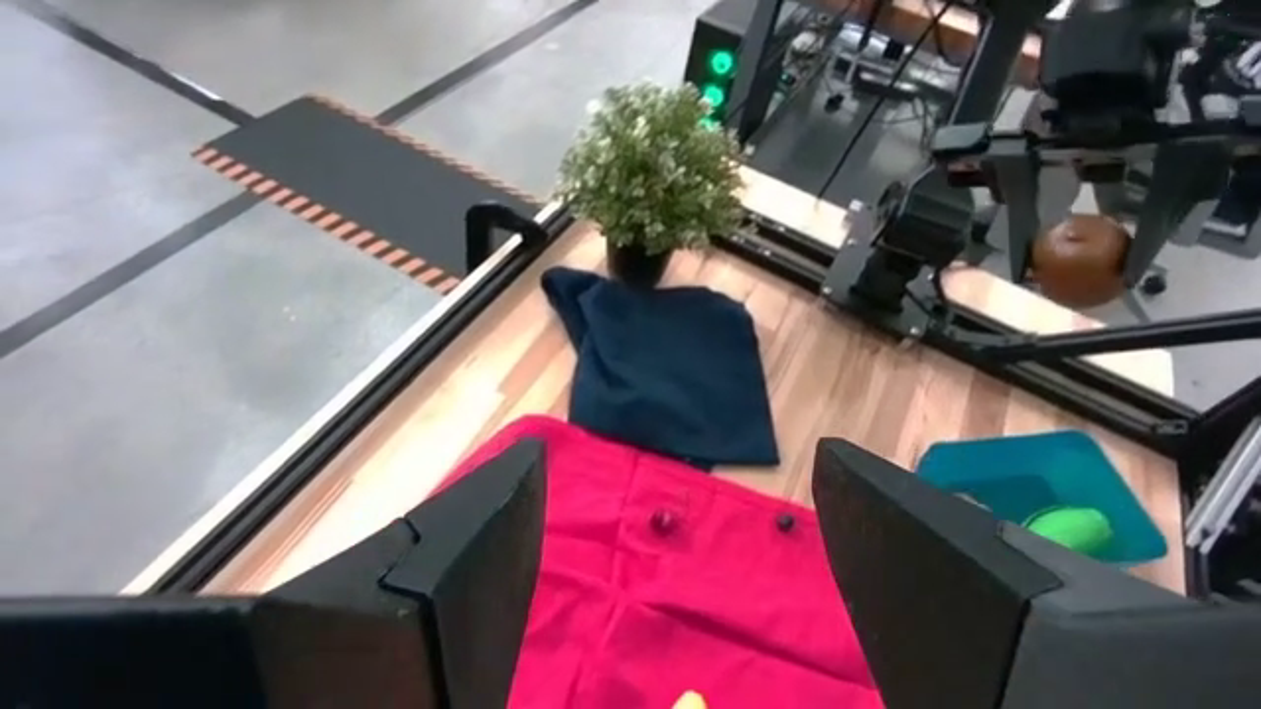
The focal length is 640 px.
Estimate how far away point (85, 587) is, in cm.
121.8
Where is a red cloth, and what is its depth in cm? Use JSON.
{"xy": [690, 599], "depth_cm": 50.3}
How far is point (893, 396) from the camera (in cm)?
69.3
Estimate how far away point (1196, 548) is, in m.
0.623
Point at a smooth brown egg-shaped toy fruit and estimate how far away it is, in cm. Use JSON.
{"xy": [1078, 247], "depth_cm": 35.9}
